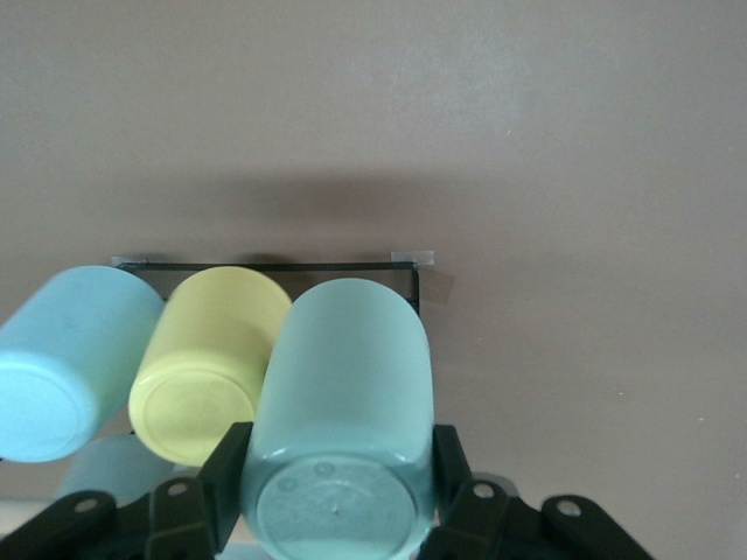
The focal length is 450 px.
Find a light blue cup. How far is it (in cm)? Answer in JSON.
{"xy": [74, 344], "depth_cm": 19.7}
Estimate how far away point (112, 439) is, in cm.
28.3
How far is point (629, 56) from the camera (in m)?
0.28
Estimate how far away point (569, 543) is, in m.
0.09
